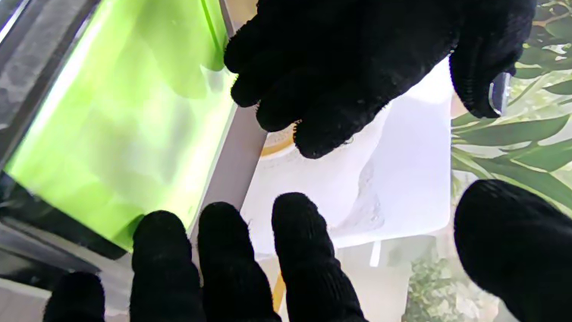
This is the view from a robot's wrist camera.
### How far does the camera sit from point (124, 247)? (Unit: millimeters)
134 millimeters

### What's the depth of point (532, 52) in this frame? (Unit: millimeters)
486 millimeters

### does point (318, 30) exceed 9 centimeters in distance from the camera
Yes

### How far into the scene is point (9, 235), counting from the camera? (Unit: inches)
4.1 inches

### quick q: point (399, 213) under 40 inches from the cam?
Yes

